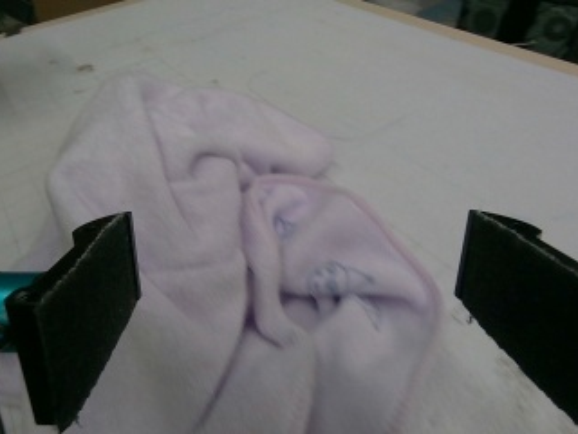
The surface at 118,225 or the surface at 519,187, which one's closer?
The surface at 118,225
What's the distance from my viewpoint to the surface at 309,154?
26.0 cm
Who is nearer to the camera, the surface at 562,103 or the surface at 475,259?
The surface at 475,259
